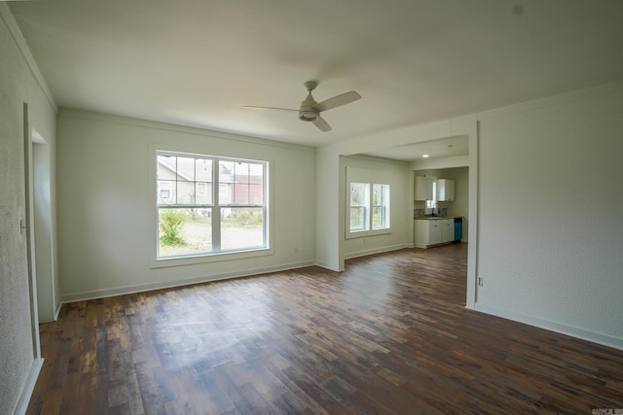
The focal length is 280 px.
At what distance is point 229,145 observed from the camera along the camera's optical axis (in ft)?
16.5

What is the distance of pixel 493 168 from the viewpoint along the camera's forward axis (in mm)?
3561

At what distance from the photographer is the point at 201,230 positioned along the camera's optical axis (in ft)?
16.1

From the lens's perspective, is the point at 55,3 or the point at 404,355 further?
the point at 404,355

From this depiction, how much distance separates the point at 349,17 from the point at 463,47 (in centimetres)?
96

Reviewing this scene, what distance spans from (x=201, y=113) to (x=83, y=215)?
213 cm

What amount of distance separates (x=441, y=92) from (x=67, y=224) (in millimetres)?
4911

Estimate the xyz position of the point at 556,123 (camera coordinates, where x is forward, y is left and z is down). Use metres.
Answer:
(3.11, -2.69, -0.92)

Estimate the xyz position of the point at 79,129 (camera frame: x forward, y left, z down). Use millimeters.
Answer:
(3826, 3138, -1053)

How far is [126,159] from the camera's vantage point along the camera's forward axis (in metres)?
4.13

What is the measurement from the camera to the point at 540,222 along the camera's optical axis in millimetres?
3217

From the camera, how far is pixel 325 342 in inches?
110

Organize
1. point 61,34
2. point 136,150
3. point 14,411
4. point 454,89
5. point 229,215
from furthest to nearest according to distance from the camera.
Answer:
point 229,215 → point 136,150 → point 454,89 → point 61,34 → point 14,411

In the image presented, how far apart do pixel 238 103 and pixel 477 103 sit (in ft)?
9.29

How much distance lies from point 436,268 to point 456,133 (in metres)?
3.06

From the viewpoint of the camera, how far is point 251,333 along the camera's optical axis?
297 cm

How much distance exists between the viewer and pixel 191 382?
7.12ft

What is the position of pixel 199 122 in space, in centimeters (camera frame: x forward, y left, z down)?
(431, 171, -129)

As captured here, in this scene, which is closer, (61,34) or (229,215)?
(61,34)

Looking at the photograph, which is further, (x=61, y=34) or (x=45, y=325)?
(x=45, y=325)

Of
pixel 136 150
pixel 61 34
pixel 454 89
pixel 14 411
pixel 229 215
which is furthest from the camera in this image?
pixel 229 215

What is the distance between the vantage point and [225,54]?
7.53ft

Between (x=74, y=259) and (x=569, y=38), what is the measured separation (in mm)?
5667
